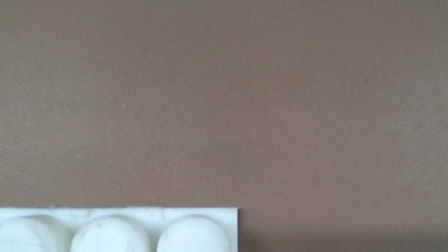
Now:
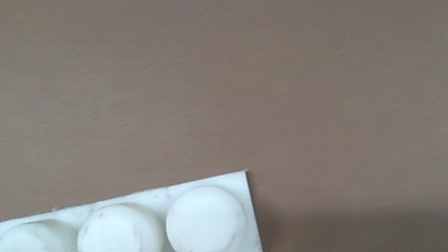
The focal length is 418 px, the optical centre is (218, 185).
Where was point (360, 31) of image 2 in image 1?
[140, 91]
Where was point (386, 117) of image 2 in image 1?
[155, 170]
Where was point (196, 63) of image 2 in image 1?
out of view
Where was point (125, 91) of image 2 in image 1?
out of view
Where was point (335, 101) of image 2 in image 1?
[112, 152]
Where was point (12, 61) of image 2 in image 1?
out of view
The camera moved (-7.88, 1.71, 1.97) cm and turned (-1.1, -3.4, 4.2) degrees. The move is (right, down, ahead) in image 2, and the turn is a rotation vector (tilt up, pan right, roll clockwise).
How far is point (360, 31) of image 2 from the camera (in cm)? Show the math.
Same point in image 1: (140, 91)
Lens distortion: small
Corrected for the turn = (140, 91) rotated by (1.1, 3.4, -4.2) degrees = (158, 89)
Parallax in x = 158 - 360 = -202 px
Pixels from centre = 158 - 218 = -60 px
Depth = (focal length · move right - pixels from centre · move ahead) / parallax = (418 · (-7.88) - (-60) · 1.97) / (-202) = (-3293.84 - (-118.2)) / (-202) = -3175.64 / (-202) = 15.7 cm
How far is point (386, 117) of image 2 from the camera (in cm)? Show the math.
Same point in image 1: (155, 170)
Lens distortion: small
Corrected for the turn = (155, 170) rotated by (1.1, 3.4, -4.2) degrees = (179, 166)
Parallax in x = 179 - 386 = -207 px
Pixels from centre = 179 - 218 = -39 px
Depth = (focal length · move right - pixels from centre · move ahead) / parallax = (418 · (-7.88) - (-39) · 1.97) / (-207) = (-3293.84 - (-76.83)) / (-207) = -3217.01 / (-207) = 15.5 cm
